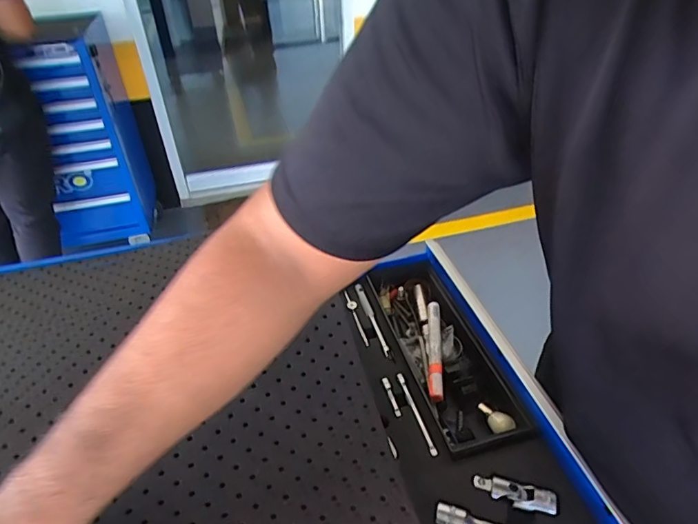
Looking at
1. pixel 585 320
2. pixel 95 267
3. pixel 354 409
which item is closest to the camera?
pixel 585 320

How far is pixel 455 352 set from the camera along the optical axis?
0.571 meters

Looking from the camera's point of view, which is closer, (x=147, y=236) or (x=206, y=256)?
(x=206, y=256)

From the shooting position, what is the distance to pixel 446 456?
1.516ft

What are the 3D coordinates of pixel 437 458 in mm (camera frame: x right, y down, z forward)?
(85, 188, 460)

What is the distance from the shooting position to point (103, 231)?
6.720 ft

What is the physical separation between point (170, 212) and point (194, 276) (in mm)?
2291

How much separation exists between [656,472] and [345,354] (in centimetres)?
25.0

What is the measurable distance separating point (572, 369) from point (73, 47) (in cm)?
182.2

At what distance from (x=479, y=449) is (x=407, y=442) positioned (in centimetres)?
6.8

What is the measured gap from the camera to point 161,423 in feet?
1.012

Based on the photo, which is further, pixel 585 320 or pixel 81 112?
pixel 81 112

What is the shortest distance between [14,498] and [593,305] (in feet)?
1.169

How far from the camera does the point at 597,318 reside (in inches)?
11.01

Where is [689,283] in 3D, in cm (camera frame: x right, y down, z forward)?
(15.5, 1.0, 21.9)

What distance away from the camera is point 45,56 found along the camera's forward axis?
1747 millimetres

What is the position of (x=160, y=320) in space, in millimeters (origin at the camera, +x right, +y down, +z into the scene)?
(-122, 38, 312)

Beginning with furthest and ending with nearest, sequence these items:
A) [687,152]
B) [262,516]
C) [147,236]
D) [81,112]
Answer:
1. [147,236]
2. [81,112]
3. [262,516]
4. [687,152]

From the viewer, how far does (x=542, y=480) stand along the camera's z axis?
437 millimetres

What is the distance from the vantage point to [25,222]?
1745mm

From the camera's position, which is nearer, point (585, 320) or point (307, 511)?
point (585, 320)

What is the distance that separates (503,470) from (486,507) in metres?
0.040

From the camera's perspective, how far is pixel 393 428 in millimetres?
490
